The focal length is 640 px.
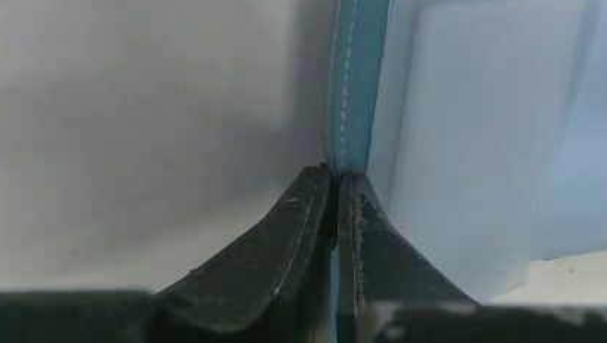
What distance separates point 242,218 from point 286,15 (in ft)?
0.175

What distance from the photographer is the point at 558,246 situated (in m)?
0.193

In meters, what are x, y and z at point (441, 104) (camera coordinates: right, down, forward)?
(0.033, -0.016, 0.149)

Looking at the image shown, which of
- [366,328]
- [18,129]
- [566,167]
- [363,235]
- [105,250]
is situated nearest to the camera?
[366,328]

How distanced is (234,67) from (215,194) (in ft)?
0.108

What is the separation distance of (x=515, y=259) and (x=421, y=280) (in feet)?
0.370

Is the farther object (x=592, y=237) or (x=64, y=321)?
(x=592, y=237)

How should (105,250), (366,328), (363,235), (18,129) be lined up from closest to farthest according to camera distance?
1. (366,328)
2. (363,235)
3. (18,129)
4. (105,250)

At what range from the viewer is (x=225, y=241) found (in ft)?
0.549

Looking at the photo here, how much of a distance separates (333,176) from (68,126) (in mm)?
57

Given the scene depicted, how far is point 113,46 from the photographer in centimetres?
13.1

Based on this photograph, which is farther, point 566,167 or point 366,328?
point 566,167

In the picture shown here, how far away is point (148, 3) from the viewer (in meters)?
0.130

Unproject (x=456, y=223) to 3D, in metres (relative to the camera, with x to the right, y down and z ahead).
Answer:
(0.041, 0.014, 0.168)

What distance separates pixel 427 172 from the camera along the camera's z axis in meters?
0.156

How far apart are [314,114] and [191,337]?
0.388ft

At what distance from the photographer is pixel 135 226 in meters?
0.155

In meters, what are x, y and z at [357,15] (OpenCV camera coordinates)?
(0.012, -0.033, 0.133)

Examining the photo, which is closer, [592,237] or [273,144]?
[273,144]

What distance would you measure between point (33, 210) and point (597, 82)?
14.4cm

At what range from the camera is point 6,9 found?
0.394ft

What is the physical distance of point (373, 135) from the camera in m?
0.147

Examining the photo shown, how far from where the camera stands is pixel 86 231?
0.150m
